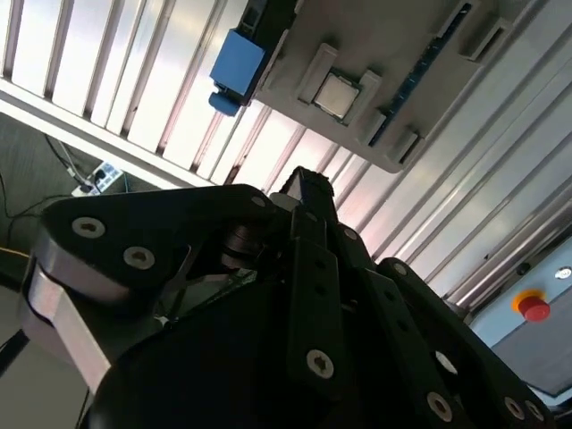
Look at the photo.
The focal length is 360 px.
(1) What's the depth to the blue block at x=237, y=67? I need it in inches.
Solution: Looks like 7.3 in.
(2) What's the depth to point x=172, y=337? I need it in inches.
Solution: Looks like 2.5 in.
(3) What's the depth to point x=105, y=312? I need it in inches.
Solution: Looks like 2.8 in.
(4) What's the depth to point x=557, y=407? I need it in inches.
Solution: Looks like 20.8 in.
